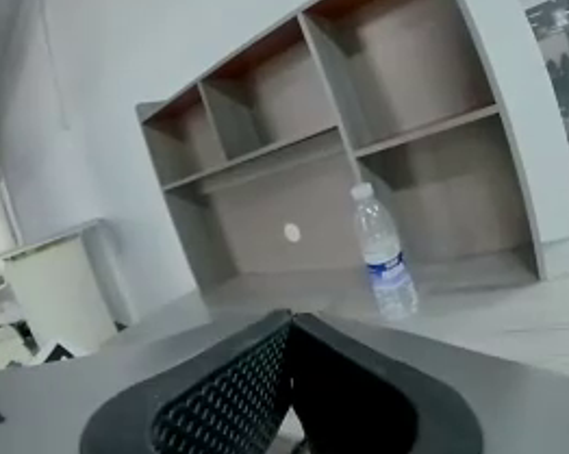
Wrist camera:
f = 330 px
Input: Looking at this photo, what's the depth of the shelves at (357, 124) in millimetres?
Output: Approximately 568 mm.
Input: How far away from the viewer does the spot at pixel (465, 68) sit in millimetres?
Output: Around 477 mm.
Input: How far from the camera would you say the spot at pixel (335, 46) is in millimetres?
Output: It's roughly 559 mm from the lens.
Input: Depth of the spot at pixel (87, 98) from the viewer in millimetres?
Output: Looks like 1299 mm.
Input: Range to the spot at pixel (272, 87) in millimetres?
Output: The spot at pixel (272, 87) sits about 732 mm away.
Input: Need to know the nearer one: the spot at pixel (157, 61) or the spot at pixel (298, 331).
Output: The spot at pixel (298, 331) is closest.
Input: Can you tell how far the spot at pixel (77, 313) is from the camera in millimetres?
Output: Roughly 1191 mm.
Input: I'd like to know the distance between the shelves at (357, 124) and the spot at pixel (298, 331). Measure in millimetres.
Output: Close to 524 mm.
